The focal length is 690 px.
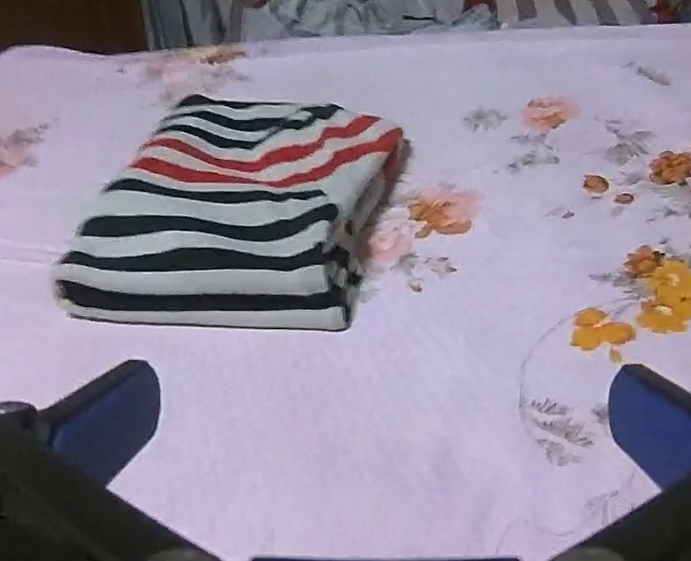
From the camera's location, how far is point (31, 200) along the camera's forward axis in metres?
0.650

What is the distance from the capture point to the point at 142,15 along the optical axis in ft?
7.343

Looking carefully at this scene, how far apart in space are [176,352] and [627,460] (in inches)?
11.33

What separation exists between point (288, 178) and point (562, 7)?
138.3 cm

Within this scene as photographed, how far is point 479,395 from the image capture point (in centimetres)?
38.5

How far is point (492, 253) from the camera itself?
48.1cm

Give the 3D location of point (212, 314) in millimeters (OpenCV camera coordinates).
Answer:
(-90, 24, 466)

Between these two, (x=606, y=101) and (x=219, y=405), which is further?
(x=606, y=101)

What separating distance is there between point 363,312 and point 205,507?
168 millimetres

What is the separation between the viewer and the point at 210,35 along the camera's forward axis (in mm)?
2152

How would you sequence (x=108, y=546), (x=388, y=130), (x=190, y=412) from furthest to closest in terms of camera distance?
(x=388, y=130) → (x=190, y=412) → (x=108, y=546)

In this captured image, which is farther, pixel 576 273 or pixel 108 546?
pixel 576 273

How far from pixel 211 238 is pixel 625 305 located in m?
0.280

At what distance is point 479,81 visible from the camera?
69.3cm

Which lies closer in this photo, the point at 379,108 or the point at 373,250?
the point at 373,250

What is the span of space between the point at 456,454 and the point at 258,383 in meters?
0.132

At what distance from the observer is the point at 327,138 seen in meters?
0.576

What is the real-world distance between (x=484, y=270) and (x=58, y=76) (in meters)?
0.708

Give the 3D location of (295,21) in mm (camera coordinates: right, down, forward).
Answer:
(-120, -588, 1514)

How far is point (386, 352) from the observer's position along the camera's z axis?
42.5 centimetres

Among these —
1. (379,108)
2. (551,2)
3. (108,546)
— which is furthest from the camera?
(551,2)

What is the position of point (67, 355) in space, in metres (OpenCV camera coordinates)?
(-0.196, 0.056, 0.464)

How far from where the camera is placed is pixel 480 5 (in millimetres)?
1624
